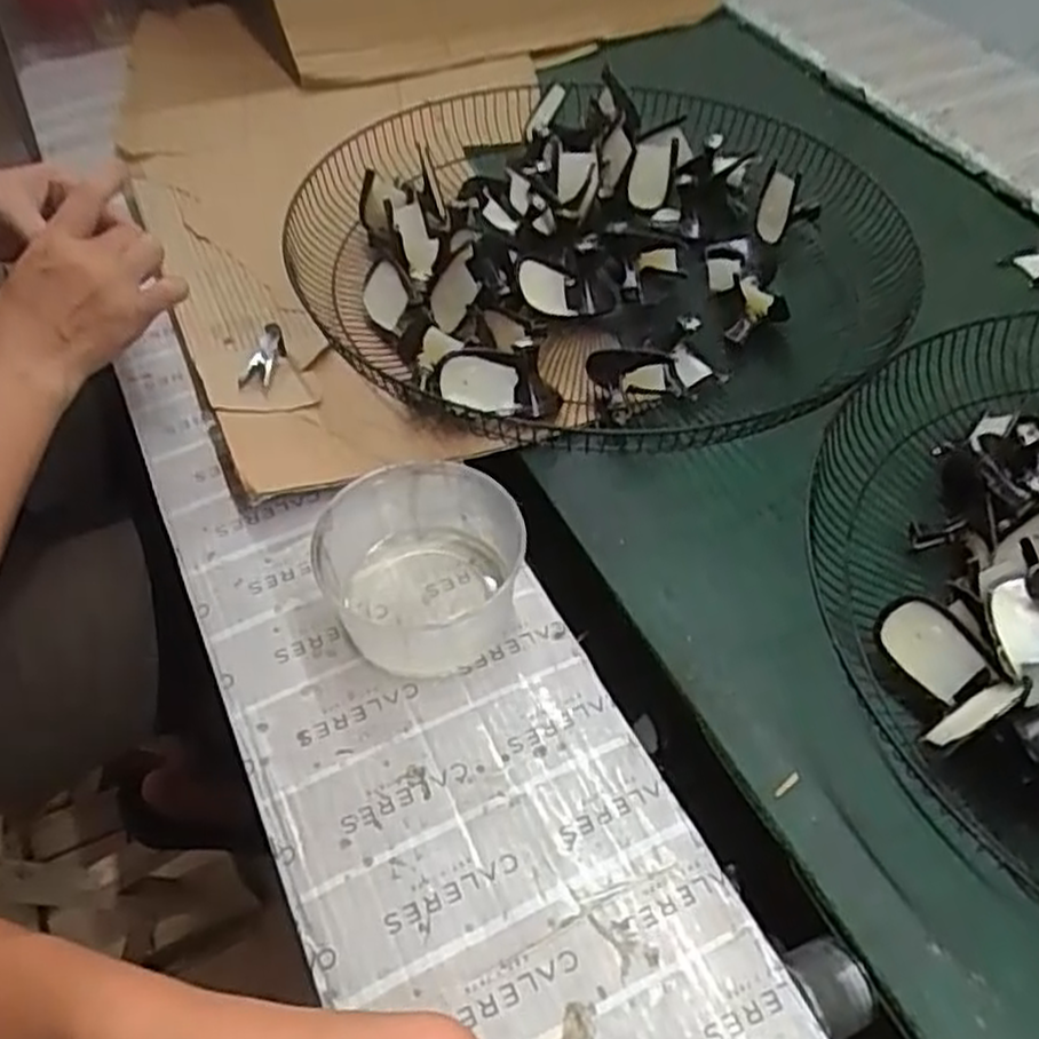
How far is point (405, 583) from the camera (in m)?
0.490
